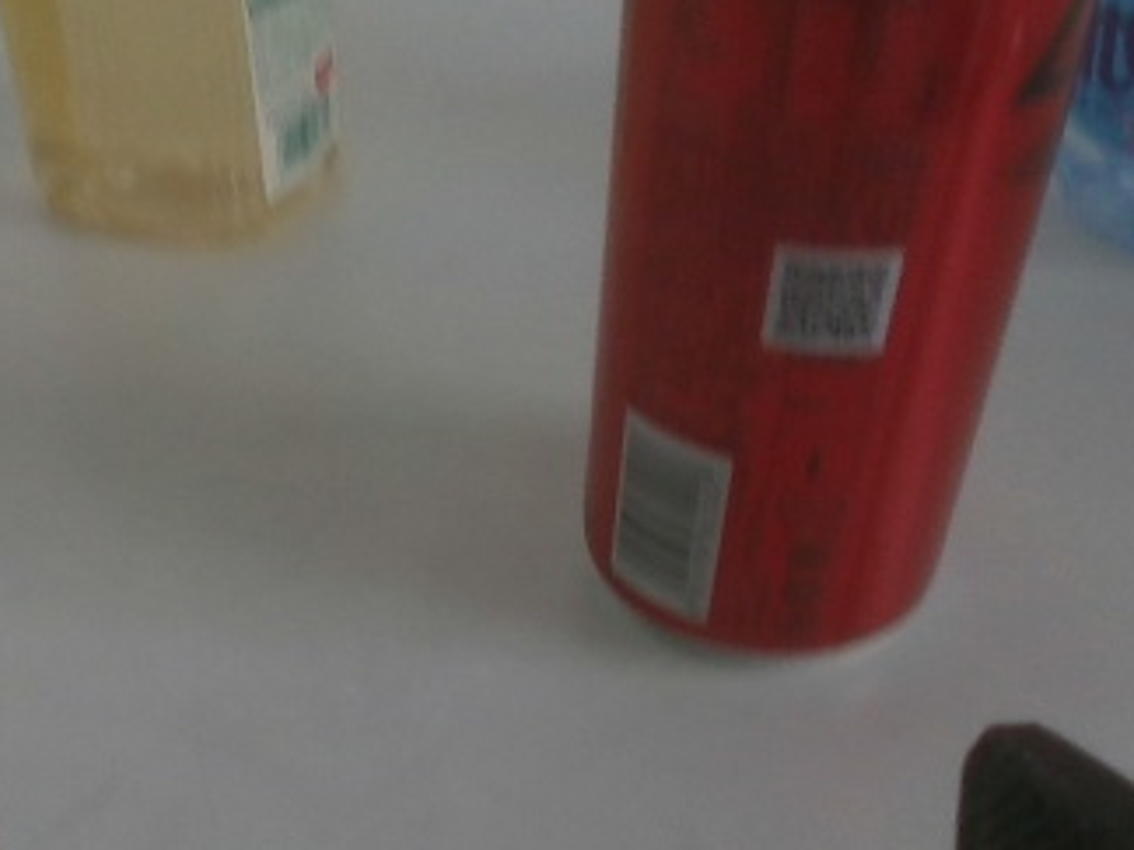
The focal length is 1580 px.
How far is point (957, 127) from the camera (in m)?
0.181
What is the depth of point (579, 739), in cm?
23.7
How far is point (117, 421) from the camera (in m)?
0.297
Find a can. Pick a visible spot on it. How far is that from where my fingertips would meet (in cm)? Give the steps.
Where the fingertips would meet: pixel (497, 847), depth ≈ 11.9 cm
Can: pixel (827, 246), depth ≈ 19.1 cm
Ahead = object depth − fingertip depth = 19.1 − 11.9 = 7.2 cm
Right of the fingertips ≈ 4.2 cm
Down from the fingertips ≈ -5.5 cm
Total distance = √(ahead² + right² + down²) = √(7.2² + 4.2² + (-5.5)²) = 10.0 cm
